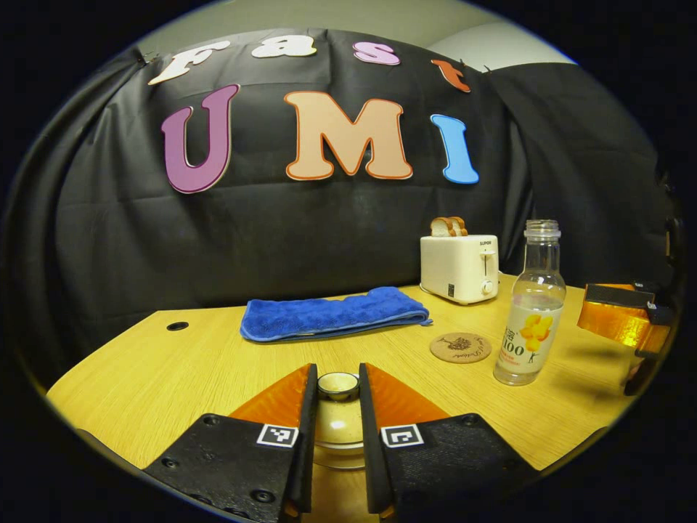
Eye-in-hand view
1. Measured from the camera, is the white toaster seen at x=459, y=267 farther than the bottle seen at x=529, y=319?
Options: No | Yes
Yes
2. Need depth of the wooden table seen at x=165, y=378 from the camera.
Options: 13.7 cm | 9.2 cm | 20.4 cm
20.4 cm
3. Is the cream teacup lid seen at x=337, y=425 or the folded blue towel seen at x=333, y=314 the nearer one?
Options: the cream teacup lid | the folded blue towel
the cream teacup lid
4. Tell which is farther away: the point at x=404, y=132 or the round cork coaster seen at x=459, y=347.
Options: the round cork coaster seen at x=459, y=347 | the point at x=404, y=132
the point at x=404, y=132
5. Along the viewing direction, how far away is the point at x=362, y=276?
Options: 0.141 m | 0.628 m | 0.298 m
0.628 m
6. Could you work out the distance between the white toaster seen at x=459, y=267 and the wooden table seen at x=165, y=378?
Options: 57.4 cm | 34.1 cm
57.4 cm
